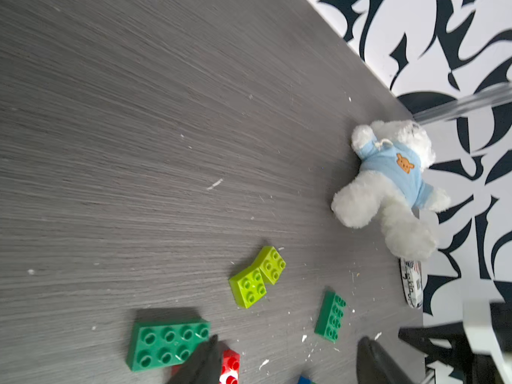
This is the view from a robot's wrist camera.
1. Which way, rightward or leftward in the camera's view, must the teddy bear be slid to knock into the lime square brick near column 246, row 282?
leftward
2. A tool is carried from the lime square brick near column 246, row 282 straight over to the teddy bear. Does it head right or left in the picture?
right
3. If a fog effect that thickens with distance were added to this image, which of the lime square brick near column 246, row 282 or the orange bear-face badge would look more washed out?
the orange bear-face badge
